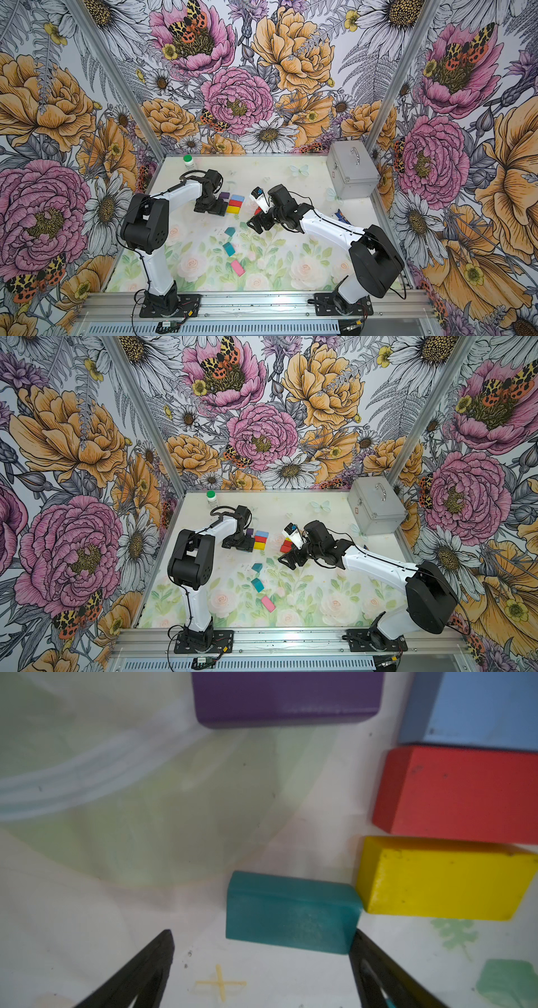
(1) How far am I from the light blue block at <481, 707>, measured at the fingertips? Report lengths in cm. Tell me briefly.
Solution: About 11.7 centimetres from the light blue block at <481, 707>.
